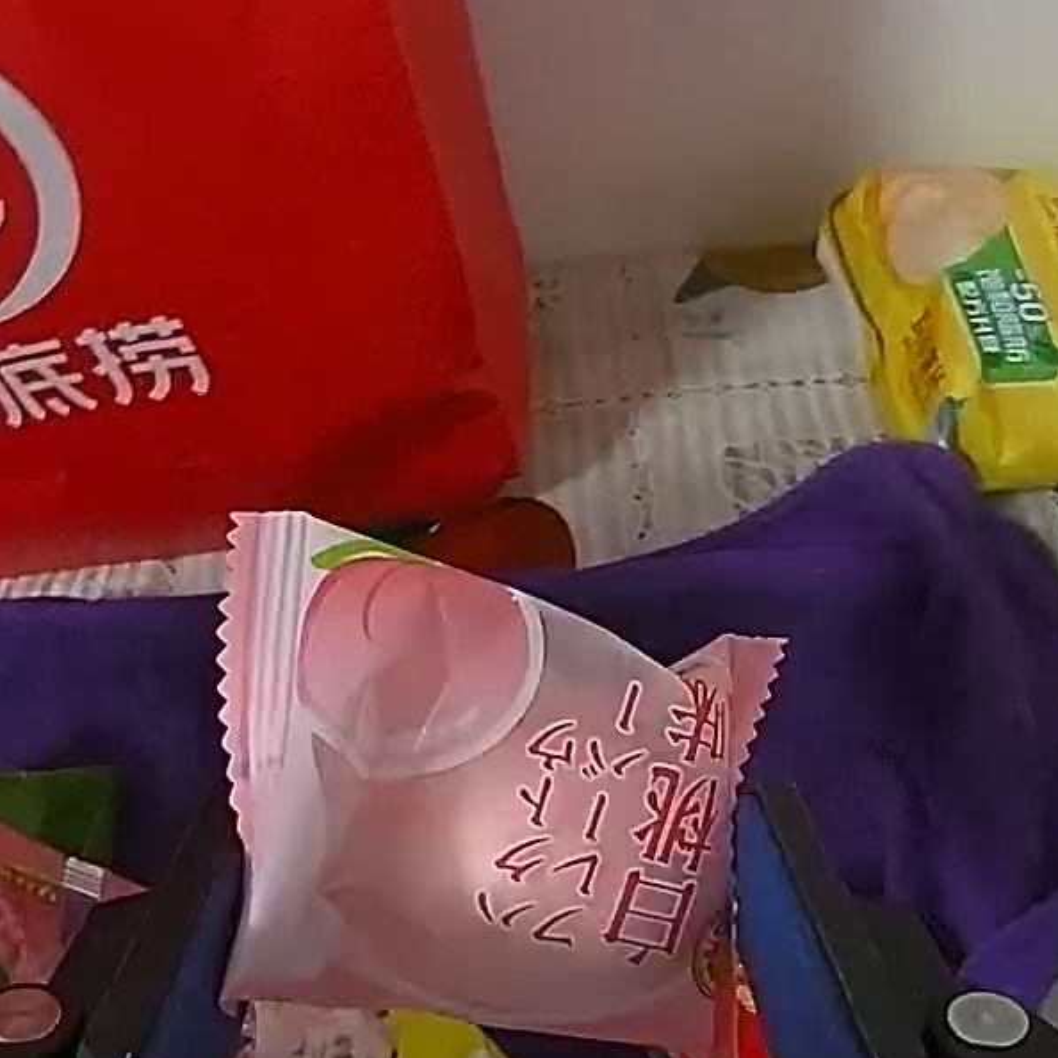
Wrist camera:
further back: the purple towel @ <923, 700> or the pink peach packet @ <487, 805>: purple towel
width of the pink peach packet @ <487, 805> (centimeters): 5.2
